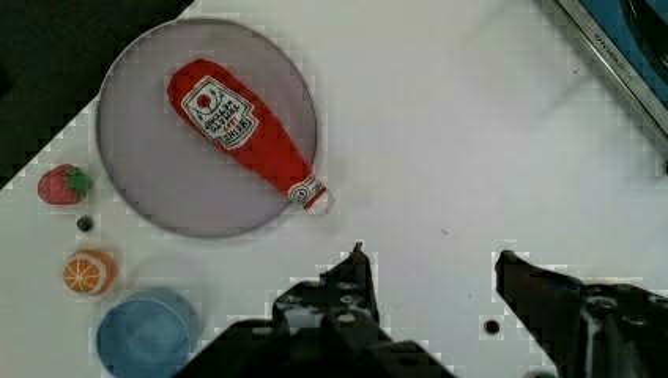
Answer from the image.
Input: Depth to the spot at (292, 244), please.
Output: 53.7 cm.
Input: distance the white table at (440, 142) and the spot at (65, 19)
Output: 90.8 cm.
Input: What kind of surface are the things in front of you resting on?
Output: A white tabletop
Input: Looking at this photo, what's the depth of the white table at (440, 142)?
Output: 54.4 cm.
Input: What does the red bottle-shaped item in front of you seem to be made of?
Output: It looks like it's made of soft fabric, like a plush toy.
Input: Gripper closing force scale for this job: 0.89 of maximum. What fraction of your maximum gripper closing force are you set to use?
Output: 0.89 of maximum
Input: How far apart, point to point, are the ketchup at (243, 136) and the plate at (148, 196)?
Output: 13.6 cm.
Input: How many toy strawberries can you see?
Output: Just one
